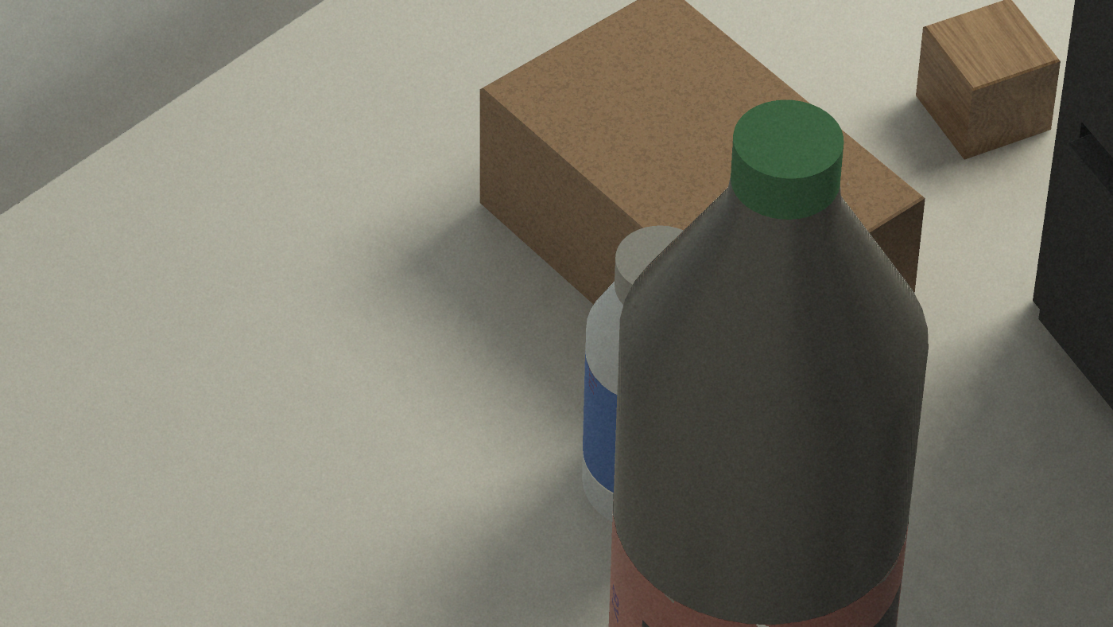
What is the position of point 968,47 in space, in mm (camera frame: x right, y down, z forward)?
(152, -98, 1573)

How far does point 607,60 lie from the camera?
1533mm

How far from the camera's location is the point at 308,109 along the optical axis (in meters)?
1.599

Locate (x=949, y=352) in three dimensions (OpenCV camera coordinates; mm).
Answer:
(140, 14, 1521)

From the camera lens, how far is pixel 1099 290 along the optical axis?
1461mm

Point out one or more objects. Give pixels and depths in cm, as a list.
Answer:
- cube (987, 78): 156.2 cm

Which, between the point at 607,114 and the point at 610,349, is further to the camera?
the point at 607,114

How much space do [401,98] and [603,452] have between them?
0.714 ft

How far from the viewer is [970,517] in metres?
1.470

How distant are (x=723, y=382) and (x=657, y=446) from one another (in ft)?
0.117

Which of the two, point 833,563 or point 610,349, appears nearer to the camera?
point 833,563

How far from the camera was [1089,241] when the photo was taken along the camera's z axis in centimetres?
145.5

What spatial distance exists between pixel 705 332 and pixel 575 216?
337mm

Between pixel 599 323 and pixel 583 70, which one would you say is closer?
pixel 599 323

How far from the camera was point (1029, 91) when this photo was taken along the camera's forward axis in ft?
5.164

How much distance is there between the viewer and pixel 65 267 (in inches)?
60.76

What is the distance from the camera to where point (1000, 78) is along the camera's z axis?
1562 mm

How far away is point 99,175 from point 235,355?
104 mm
